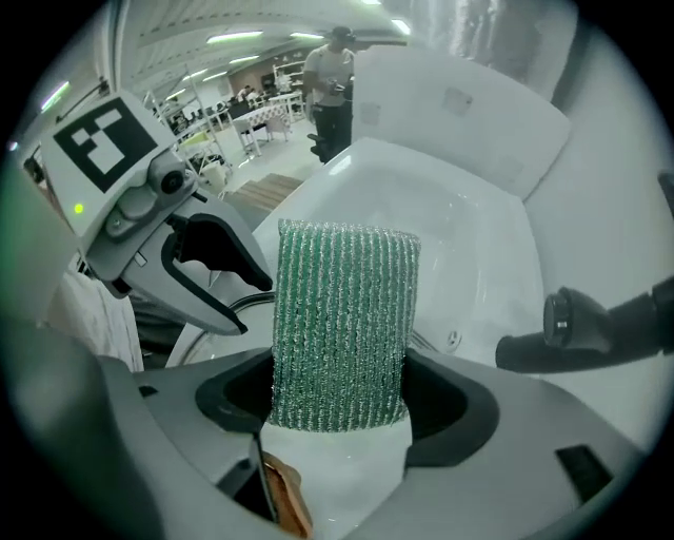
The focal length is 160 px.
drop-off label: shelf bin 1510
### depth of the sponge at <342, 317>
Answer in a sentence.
Looking through the camera, the sponge at <342, 317> is about 7.1 cm away.

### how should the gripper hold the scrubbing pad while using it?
grip it firmly by the sides near the bottom so the upper part stays free to scrub.

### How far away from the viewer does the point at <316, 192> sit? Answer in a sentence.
The picture puts the point at <316, 192> at a depth of 23.4 cm.

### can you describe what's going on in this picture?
a gripper is holding a green and silver striped scrubber over a white sink. another gripper with a black and white square marker is on the left, and a dark faucet sticks in from the right. behind the sink there's a person standing in a big room with tables and ceiling lights.

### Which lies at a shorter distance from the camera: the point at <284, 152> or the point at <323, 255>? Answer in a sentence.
Between the point at <284, 152> and the point at <323, 255>, the one closer to the camera is the point at <323, 255>.

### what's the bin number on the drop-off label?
bin 1510

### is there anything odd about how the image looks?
yeah, it has a strong fisheye curve with dark corners, and the colours look washed out.

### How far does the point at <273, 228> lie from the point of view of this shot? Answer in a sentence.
From the viewpoint of this photo, the point at <273, 228> is 20.3 cm away.

